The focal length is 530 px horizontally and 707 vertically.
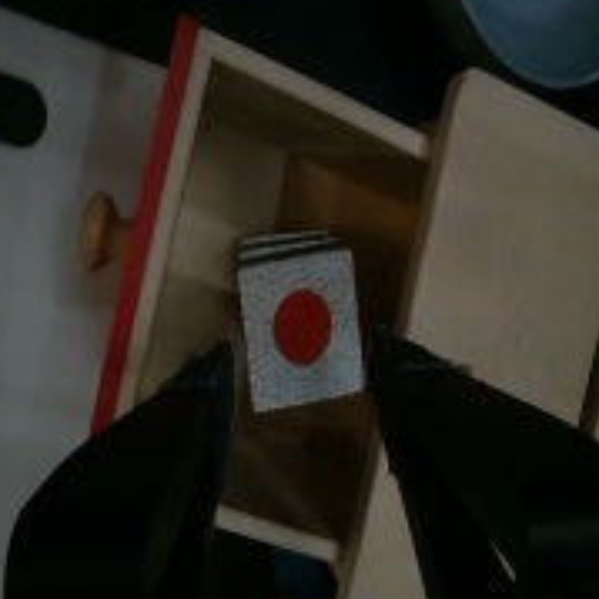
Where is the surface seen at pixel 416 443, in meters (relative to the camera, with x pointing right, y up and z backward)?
(0.026, -0.024, -0.118)

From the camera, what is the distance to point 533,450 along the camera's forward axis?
84 mm

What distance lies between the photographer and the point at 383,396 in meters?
0.135

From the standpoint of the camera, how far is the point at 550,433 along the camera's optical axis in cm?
8.8

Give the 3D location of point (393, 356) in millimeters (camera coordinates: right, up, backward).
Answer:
(22, -10, -125)

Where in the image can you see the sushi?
(292, 329)

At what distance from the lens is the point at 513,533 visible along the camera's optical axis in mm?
76

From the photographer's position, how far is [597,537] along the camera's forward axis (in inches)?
2.87

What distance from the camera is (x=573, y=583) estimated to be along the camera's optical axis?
73 millimetres

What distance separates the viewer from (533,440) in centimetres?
8.7

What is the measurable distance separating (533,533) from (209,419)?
0.064 meters

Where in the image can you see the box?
(517,205)

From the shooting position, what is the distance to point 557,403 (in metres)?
0.192

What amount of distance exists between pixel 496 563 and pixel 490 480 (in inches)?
1.39
